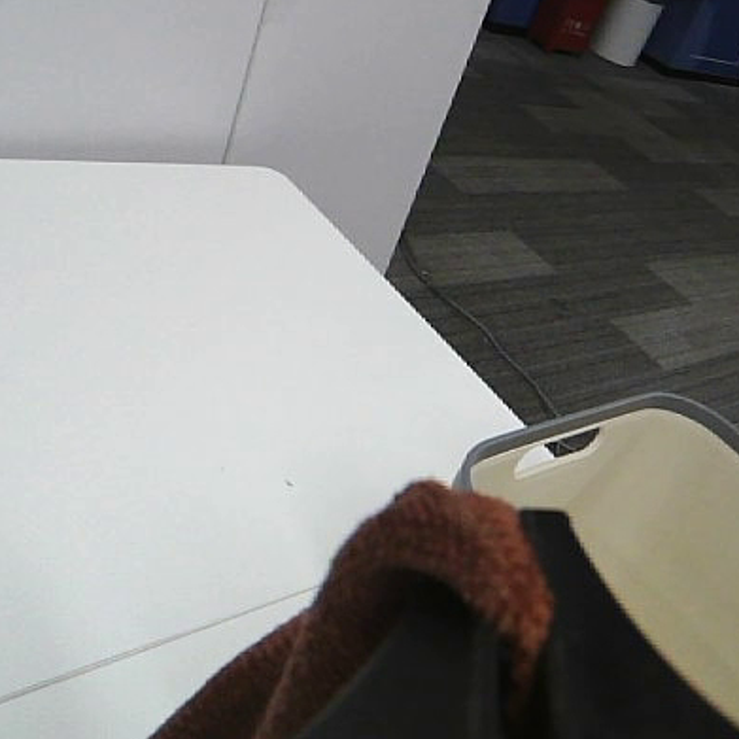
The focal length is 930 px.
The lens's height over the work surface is 520 millimeters.
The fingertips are 437 millimeters off the work surface.
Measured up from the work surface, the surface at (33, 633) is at 0 millimeters.
